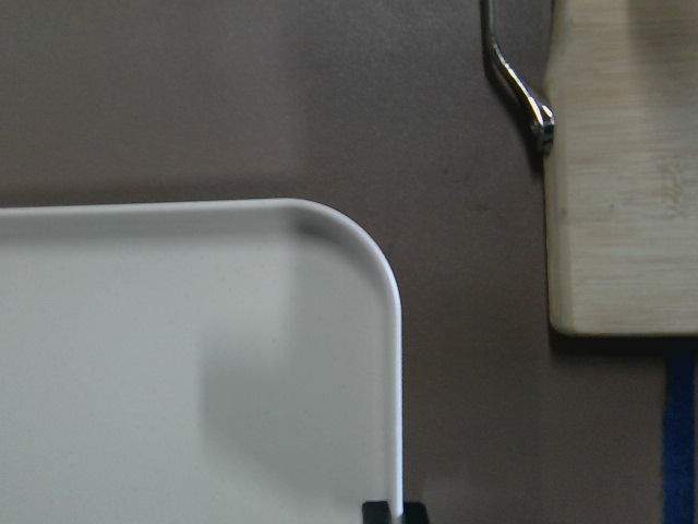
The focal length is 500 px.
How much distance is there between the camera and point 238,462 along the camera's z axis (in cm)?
17.5

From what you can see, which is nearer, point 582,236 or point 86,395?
point 582,236

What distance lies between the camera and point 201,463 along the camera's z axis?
17.6cm

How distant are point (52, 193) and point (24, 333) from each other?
5.2cm

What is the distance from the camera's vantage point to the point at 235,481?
0.175m

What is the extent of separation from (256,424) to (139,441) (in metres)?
0.043

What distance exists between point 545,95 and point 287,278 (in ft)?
0.341

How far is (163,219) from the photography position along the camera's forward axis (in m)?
0.177

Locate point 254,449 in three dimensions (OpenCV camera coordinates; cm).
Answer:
(-3.3, 6.5, 17.4)

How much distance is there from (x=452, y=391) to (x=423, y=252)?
0.048 meters

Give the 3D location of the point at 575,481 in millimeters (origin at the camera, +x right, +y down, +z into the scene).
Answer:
(74, 73, 167)

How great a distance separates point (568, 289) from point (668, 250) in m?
0.030

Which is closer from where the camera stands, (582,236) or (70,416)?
(582,236)

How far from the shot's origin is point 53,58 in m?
0.186

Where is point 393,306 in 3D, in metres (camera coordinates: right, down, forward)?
(0.014, 0.015, 0.167)

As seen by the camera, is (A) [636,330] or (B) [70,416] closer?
(A) [636,330]

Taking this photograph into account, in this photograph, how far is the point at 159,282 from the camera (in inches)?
7.05

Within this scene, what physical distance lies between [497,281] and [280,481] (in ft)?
0.331

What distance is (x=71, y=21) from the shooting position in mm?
186

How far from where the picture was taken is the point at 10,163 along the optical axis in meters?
0.188

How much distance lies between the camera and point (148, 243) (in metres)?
0.180
